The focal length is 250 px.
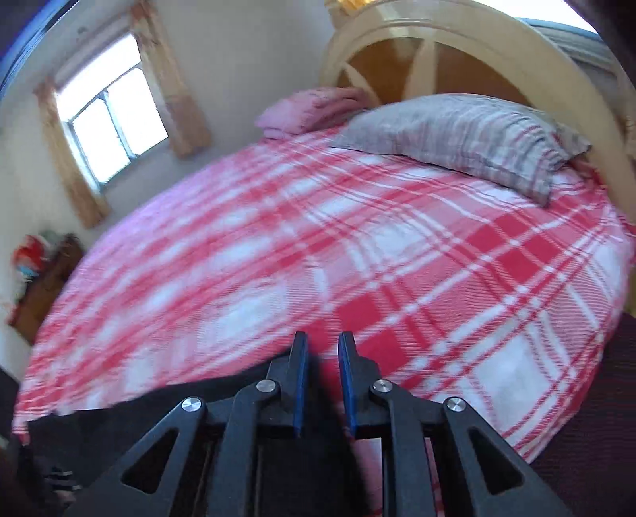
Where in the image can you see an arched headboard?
(456, 59)

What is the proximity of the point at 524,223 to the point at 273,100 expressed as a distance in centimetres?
233.4

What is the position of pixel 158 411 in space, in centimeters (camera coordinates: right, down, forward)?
(-12.2, 10.4, 13.2)

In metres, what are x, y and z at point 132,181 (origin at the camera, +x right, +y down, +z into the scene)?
(-1.823, -0.897, 1.741)

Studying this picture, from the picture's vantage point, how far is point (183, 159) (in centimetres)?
184.1

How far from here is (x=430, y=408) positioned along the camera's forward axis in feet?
0.214

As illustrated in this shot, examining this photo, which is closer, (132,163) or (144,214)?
(144,214)

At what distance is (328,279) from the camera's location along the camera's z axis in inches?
8.74

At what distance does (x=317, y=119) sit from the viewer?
905 millimetres

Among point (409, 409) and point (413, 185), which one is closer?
point (409, 409)

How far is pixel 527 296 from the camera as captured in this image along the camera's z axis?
0.382 feet

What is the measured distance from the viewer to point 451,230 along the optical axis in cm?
20.5

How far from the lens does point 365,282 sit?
198mm

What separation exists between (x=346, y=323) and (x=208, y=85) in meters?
2.409

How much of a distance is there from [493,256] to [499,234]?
34 mm

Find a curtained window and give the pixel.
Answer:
(115,119)

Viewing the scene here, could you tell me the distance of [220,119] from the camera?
176.0 cm

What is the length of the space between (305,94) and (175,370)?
1238 mm

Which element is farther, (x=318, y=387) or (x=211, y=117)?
(x=211, y=117)
